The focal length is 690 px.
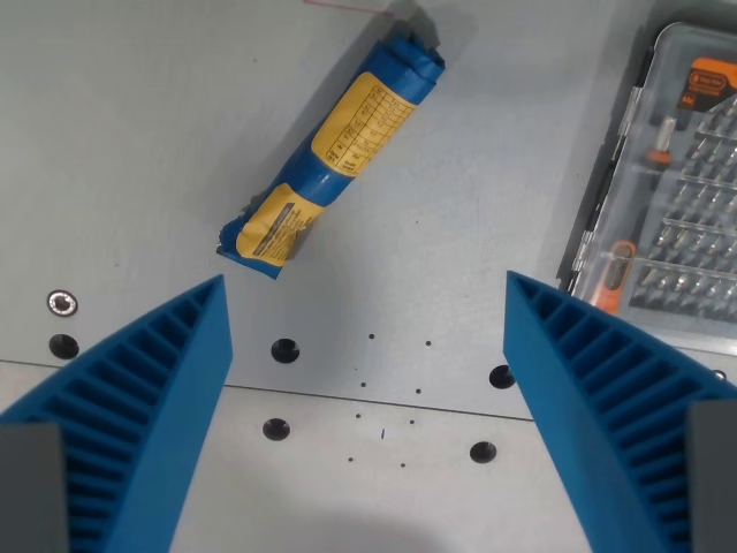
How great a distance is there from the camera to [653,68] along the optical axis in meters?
0.358

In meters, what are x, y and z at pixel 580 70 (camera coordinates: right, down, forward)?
(0.110, -0.112, 0.369)

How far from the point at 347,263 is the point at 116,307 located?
0.469 ft

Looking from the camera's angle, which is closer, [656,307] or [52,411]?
[52,411]

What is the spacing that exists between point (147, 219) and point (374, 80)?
15.7 centimetres

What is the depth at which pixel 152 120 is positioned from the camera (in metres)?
0.376

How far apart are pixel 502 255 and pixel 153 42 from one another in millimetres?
225

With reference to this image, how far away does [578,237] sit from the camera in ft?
1.349

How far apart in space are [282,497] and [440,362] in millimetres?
154

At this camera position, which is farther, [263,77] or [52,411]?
[263,77]

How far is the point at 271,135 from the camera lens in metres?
0.381

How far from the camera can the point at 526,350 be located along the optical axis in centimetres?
13.9

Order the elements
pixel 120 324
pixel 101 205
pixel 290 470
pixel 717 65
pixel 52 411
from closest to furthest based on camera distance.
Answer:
1. pixel 52 411
2. pixel 717 65
3. pixel 101 205
4. pixel 120 324
5. pixel 290 470

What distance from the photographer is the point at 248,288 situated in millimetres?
423

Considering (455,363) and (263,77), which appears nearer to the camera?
(263,77)

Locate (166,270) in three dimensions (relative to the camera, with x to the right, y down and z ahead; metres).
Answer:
(-0.123, -0.008, 0.416)

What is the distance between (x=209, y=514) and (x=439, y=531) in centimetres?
16.7

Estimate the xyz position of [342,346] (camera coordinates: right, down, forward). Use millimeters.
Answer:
(-19, 40, 443)

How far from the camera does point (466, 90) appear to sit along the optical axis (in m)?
0.372

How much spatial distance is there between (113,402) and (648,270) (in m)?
0.357

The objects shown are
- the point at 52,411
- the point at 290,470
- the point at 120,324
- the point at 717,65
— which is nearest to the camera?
the point at 52,411

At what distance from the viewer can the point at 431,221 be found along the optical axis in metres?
0.406

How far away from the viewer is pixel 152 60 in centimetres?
36.2
